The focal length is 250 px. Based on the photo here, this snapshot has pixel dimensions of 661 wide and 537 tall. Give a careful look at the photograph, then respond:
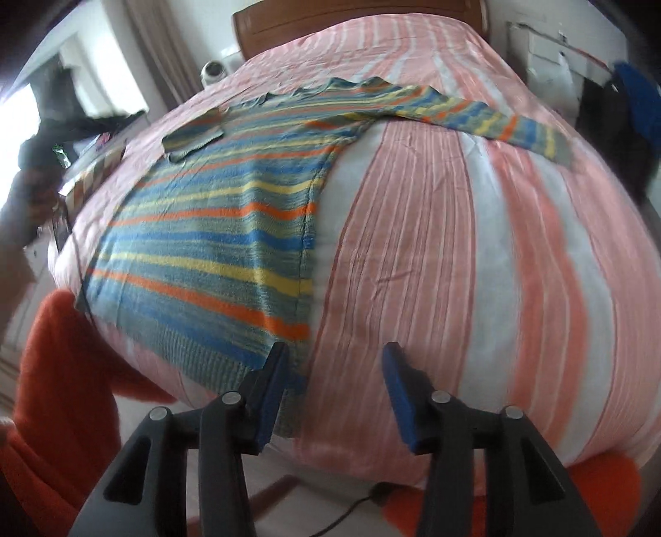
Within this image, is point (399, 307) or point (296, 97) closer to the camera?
point (399, 307)

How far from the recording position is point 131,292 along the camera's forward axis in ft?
0.626

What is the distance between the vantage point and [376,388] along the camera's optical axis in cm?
11.7

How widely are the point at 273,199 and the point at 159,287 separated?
121mm

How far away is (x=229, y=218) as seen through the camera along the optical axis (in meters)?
0.187

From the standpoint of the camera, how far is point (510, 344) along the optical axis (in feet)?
0.340

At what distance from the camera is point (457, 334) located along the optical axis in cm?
11.5

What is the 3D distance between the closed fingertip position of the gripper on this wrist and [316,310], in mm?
27

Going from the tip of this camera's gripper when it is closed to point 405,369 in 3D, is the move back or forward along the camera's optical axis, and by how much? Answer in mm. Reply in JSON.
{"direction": "back", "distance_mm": 37}

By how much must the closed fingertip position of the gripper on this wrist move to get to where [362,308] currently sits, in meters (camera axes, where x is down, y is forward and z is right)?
(-0.023, 0.006, 0.014)

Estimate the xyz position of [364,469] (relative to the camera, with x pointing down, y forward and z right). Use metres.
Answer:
(0.100, 0.110, 0.016)

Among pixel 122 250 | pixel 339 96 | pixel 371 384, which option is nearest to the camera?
pixel 371 384

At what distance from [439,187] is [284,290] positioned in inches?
5.22

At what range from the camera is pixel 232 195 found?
20.4cm

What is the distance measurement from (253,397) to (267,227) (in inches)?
4.75

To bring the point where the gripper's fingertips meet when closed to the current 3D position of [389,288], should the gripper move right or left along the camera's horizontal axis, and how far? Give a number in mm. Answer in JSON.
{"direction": "right", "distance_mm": 28}

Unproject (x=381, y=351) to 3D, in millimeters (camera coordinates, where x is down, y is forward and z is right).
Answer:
(34, 123, 24)

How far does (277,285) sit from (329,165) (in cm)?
12.1

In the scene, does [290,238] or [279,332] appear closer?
[279,332]

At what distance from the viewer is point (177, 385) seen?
159 millimetres

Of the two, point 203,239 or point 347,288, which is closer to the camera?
point 347,288

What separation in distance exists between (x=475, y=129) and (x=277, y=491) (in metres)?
0.735

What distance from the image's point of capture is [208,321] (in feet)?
0.487

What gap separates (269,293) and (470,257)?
0.388 ft

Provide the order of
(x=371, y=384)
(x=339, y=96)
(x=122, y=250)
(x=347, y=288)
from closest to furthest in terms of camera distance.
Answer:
(x=371, y=384) < (x=347, y=288) < (x=122, y=250) < (x=339, y=96)

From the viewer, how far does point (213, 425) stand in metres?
0.060

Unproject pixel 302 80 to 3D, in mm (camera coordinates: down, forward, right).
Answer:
(-527, 502, -84)
